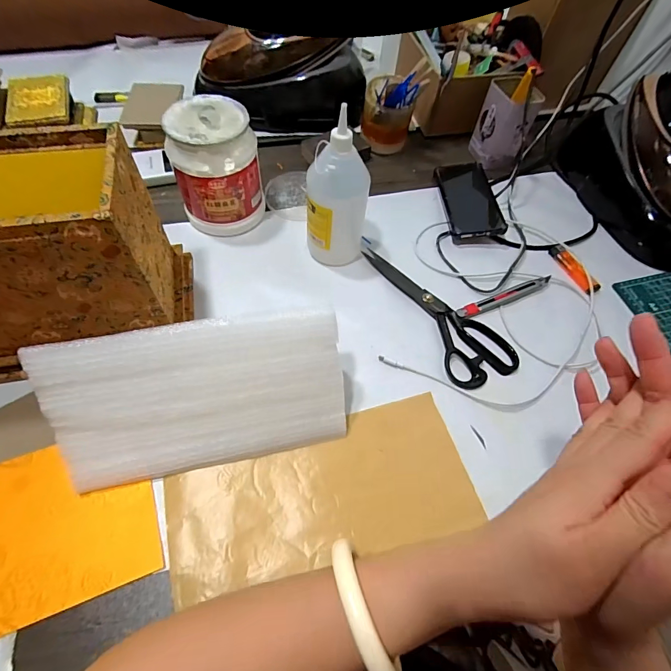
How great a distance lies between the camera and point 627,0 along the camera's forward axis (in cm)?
52.8

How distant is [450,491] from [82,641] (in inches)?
13.72

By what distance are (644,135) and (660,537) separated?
0.611 metres

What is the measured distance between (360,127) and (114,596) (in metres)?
0.713

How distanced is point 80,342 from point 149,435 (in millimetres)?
107

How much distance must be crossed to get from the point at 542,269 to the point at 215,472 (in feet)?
1.647

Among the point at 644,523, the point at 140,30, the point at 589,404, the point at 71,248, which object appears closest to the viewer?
the point at 644,523

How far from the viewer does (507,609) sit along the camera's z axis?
0.621ft

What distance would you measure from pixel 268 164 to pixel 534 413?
0.535m

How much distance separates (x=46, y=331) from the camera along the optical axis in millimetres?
392

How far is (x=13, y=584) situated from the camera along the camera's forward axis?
33.8 cm

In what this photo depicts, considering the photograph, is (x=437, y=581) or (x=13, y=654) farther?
(x=13, y=654)

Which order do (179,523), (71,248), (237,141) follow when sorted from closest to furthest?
(71,248)
(179,523)
(237,141)

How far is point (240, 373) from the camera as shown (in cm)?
36.7

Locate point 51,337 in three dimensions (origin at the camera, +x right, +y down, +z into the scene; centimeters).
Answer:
(-29.5, 0.2, 40.1)

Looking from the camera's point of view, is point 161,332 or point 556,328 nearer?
point 161,332

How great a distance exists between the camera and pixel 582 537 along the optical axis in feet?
0.611

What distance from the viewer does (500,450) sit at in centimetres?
42.0

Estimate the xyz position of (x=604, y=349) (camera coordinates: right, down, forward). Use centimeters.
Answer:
(17.2, 0.9, 24.7)

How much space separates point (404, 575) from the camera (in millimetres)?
211

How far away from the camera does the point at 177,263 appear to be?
0.488 m

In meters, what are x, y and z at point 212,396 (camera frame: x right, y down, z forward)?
(-0.118, 0.058, 0.369)

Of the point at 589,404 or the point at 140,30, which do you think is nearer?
the point at 589,404
